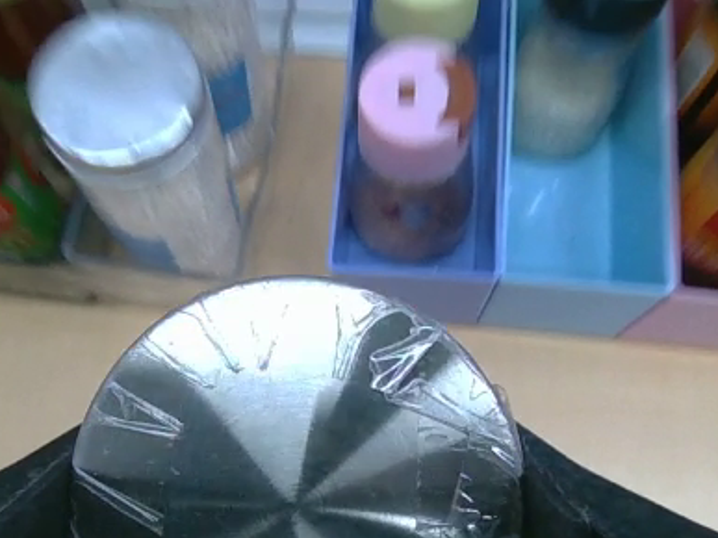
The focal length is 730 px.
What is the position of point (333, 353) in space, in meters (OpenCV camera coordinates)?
(-0.004, 0.012, 0.104)

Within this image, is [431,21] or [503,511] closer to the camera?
[503,511]

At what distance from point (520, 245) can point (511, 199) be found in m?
0.029

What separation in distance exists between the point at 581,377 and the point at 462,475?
317 mm

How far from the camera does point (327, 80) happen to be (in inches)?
18.66

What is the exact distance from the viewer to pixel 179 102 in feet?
0.910

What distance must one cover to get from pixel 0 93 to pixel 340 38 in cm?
20.8

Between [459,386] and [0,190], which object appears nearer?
[459,386]

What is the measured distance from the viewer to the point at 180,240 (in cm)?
30.1

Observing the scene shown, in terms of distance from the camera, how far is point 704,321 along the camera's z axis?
364 mm

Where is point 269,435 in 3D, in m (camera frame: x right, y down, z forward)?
(-0.012, 0.023, 0.099)

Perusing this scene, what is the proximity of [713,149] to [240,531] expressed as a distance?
302 mm

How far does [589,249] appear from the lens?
0.420 meters

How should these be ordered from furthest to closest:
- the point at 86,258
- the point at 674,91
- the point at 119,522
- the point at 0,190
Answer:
the point at 674,91 > the point at 86,258 > the point at 0,190 > the point at 119,522

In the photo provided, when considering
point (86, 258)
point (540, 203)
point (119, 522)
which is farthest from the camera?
point (540, 203)

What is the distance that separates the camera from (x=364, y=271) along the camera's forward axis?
344mm

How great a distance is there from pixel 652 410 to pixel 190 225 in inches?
10.40

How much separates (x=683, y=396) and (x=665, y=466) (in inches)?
1.63

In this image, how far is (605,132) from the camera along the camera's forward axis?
1.442 ft

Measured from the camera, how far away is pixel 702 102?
0.370 m

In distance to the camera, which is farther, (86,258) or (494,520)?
(86,258)

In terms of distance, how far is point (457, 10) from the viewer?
0.360m

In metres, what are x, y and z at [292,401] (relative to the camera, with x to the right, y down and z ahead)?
(-0.009, 0.019, 0.101)
